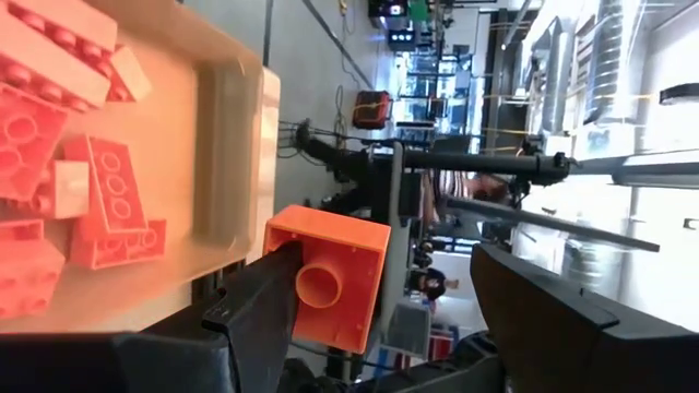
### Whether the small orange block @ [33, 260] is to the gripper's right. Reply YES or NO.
NO

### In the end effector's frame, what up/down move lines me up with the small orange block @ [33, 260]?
0.029m down

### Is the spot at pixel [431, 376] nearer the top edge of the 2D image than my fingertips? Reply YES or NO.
NO

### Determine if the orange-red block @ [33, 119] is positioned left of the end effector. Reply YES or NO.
YES

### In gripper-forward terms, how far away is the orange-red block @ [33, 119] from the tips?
0.071m

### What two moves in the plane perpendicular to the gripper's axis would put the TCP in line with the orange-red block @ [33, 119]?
0.161m left, then 0.035m up

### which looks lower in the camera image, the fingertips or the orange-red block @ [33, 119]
the fingertips

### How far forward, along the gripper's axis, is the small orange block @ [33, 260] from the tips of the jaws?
0.051m

